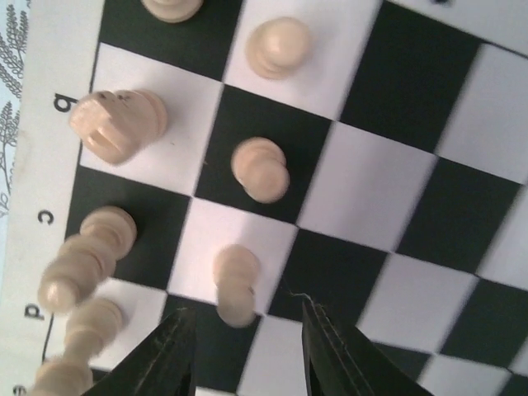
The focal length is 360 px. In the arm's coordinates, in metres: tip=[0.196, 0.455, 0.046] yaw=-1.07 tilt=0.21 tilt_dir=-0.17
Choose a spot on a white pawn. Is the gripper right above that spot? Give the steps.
White pawn: at (235, 266)
Going straight down, the gripper lands at: (255, 312)
Offset right in the image ≈ -0.004 m
Offset up in the image ≈ 0.006 m
Image right, in the arm's axes = (cos(yaw), sin(yaw)) = (cos(-1.07), sin(-1.07)) = (0.480, -0.877)
Image up, in the arm's axes = (-sin(yaw), cos(yaw)) = (0.877, 0.480)
Move = offset right × image right + offset up × image up = -0.004 × (0.480, -0.877) + 0.006 × (0.877, 0.480) = (0.003, 0.006) m
New position = tip + move = (0.196, 0.455) + (0.003, 0.006) = (0.199, 0.461) m
Distance to move = √(0.003² + 0.006²) = 0.007 m
Lined up (within 0.02 m)? 0.007 < 0.02, so yes
